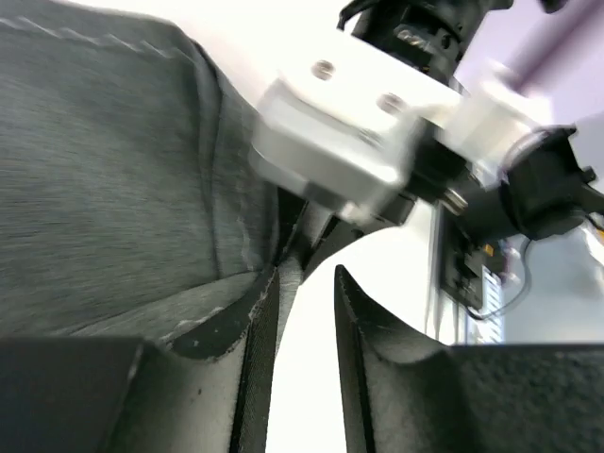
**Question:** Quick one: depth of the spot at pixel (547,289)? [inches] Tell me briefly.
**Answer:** 20.7 inches or so.

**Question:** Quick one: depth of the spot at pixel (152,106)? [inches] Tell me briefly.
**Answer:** 9.9 inches or so.

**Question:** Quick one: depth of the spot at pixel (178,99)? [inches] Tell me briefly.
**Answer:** 10.5 inches or so.

